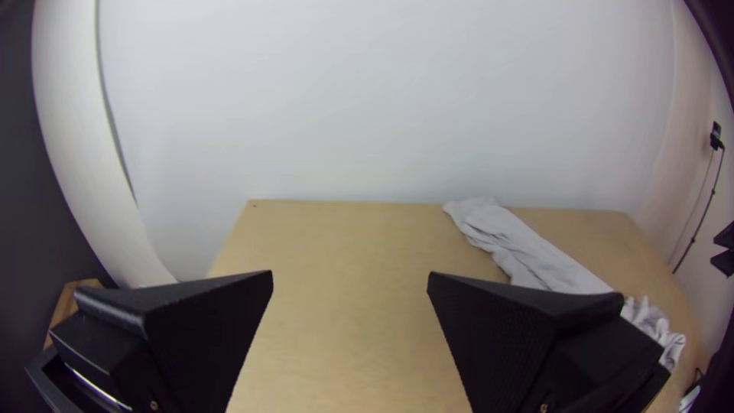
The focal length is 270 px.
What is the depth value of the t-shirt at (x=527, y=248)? That's 42.5 cm.
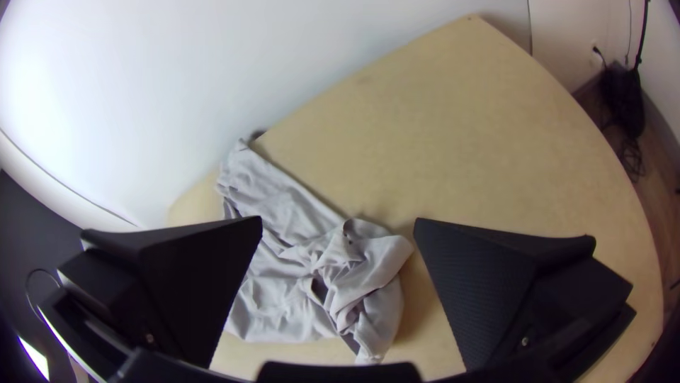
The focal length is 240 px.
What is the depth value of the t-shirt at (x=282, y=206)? That's 43.7 cm.
